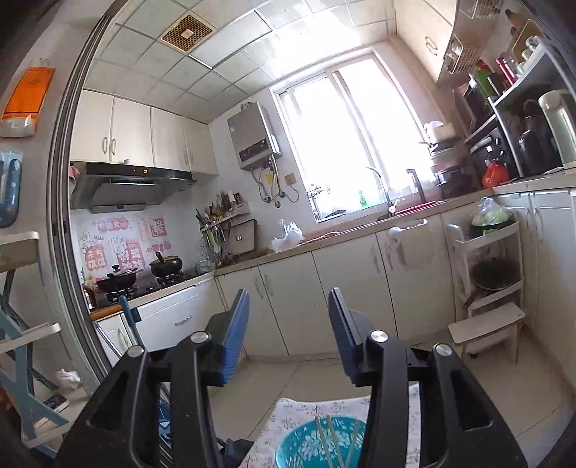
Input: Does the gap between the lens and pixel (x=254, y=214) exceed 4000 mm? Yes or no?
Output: no
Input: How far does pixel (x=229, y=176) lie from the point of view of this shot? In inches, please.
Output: around 78.6 in
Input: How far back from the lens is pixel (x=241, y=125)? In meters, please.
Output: around 1.725 m
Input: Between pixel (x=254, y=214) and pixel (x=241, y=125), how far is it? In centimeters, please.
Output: around 81.7 cm
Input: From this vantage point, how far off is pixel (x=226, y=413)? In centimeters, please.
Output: around 95.4 cm
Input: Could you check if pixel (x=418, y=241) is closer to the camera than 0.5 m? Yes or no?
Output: no
